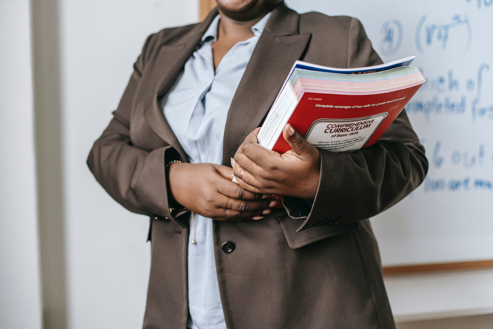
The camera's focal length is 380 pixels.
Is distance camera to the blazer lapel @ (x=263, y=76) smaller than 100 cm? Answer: Yes.
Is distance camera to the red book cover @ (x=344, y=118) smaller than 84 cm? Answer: Yes.
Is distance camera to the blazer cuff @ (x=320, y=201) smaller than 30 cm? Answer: No.
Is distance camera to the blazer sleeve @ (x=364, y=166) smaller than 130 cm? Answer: Yes.
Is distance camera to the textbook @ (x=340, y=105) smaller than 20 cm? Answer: No.
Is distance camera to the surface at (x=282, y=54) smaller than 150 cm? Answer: Yes.
